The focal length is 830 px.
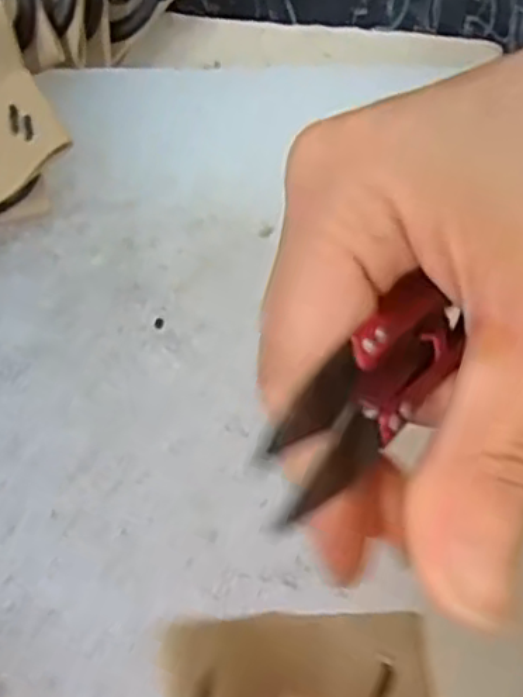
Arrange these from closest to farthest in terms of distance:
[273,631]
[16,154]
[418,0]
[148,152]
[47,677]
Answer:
1. [273,631]
2. [47,677]
3. [16,154]
4. [148,152]
5. [418,0]

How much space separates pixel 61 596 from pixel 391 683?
0.094 meters

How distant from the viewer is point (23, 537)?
8.10 inches

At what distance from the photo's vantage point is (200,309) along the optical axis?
227 mm

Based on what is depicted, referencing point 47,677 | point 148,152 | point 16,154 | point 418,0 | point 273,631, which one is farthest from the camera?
point 418,0

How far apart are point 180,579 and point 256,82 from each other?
14.5 cm

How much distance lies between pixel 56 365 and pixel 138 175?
6.1 centimetres

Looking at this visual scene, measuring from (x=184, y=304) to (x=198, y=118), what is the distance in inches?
2.33

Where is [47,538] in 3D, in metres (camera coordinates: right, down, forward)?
(-0.054, 0.048, 0.206)

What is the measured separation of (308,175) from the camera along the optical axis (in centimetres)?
14.7

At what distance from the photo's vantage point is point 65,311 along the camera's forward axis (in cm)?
22.5

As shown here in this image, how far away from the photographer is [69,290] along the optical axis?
22.7 cm

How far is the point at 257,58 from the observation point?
11.05 inches

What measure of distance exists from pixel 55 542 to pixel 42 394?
39mm

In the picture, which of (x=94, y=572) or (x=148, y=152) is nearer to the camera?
(x=94, y=572)

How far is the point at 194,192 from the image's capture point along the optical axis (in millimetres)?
239

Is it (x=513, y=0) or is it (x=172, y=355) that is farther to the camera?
(x=513, y=0)

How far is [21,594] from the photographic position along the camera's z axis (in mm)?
201

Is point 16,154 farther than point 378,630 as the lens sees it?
Yes

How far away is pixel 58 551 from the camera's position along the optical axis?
204 millimetres

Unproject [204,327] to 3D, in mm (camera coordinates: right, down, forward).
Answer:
(-16, -6, 226)

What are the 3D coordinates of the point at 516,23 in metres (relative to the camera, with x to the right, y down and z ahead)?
(0.093, -0.119, 0.316)

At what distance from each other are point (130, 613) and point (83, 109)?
145 millimetres
